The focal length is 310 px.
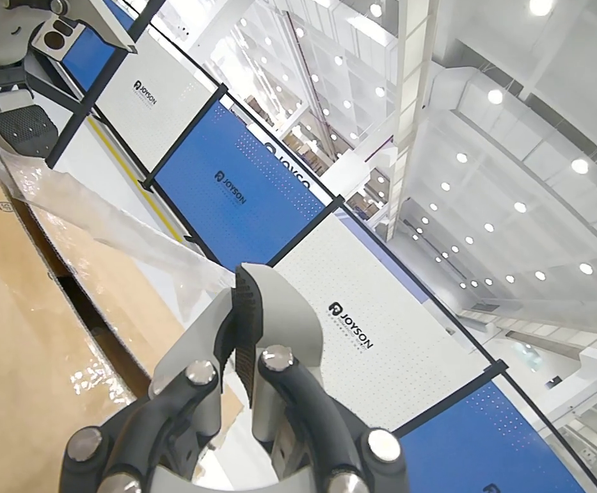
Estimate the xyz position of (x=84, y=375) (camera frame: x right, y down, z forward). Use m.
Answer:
(-0.117, 0.072, 0.145)

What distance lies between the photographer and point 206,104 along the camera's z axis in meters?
2.694

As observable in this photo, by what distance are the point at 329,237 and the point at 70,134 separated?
187.2 centimetres

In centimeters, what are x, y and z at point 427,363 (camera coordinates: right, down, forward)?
(82.3, 78.7, 206.7)

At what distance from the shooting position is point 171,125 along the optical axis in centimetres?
272.5

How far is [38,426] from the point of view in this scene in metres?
0.113

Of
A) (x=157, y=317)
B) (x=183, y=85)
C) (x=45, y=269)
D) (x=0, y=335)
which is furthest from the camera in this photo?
(x=183, y=85)

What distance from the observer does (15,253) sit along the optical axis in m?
0.165

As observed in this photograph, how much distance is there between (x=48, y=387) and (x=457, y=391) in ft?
7.659

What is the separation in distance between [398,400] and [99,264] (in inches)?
89.64

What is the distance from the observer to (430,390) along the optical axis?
80.25 inches

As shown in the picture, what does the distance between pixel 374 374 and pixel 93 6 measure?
7.618ft

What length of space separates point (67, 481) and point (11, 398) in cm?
10.4

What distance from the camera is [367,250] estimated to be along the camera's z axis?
227.3 cm

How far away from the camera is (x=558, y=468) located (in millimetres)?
1781

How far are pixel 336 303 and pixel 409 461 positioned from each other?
1.113m

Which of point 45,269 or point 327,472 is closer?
point 327,472

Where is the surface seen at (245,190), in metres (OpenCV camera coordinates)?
(-0.461, -0.423, 2.587)

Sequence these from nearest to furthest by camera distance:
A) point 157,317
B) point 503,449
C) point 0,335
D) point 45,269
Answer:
point 0,335
point 45,269
point 157,317
point 503,449

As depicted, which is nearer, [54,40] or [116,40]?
[116,40]

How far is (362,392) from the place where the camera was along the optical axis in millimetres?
2146

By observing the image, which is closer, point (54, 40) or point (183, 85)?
point (54, 40)

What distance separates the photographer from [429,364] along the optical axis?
81.30 inches
